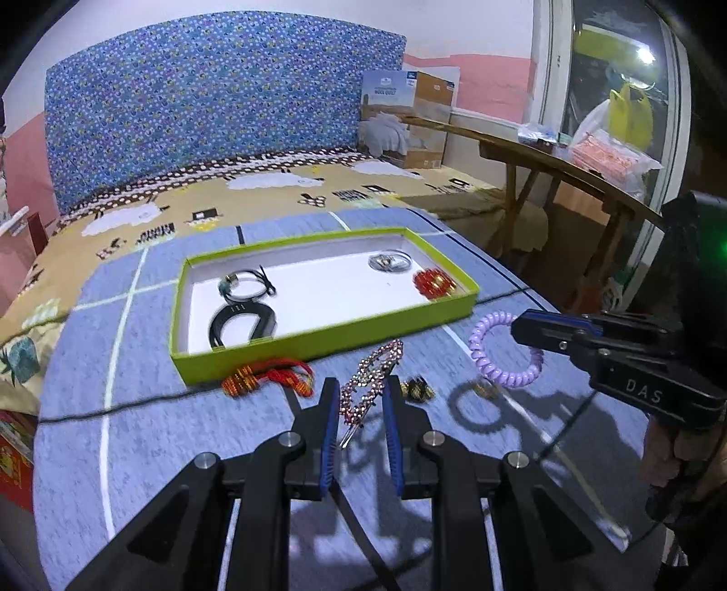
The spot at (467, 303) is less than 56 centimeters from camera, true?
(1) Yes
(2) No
(1)
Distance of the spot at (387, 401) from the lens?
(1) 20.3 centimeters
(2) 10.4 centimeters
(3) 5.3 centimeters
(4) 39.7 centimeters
(2)
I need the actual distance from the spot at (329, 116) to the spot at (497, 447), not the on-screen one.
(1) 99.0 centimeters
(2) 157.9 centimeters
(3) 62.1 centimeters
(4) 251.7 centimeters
(2)
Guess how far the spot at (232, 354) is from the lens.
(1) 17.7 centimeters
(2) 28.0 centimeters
(1)
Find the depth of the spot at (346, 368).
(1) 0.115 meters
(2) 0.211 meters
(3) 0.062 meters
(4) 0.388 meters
(2)
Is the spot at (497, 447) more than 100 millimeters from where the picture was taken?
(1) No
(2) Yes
(2)
